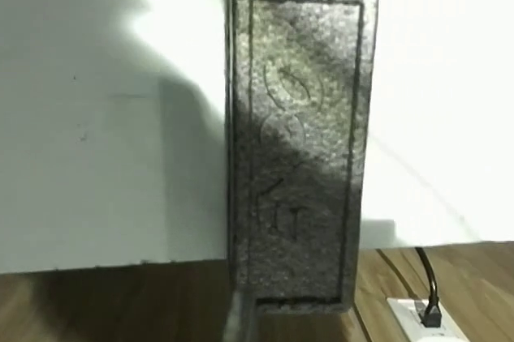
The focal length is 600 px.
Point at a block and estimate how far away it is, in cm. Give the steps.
Pixel: (299, 141)
Edge pixels: (227, 142), (364, 150)
Apparent size = √((364 - 227)² + (150 - 142)²) = 137 px
True size ≈ 5.2 cm
Distance from the camera = focal length × true size / apparent size = 600 × 5.2 / 137 = 22.8 cm
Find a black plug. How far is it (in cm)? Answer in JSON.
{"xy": [430, 316], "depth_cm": 82.8}
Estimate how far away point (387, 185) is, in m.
0.254
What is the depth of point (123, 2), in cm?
21.9
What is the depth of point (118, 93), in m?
0.230
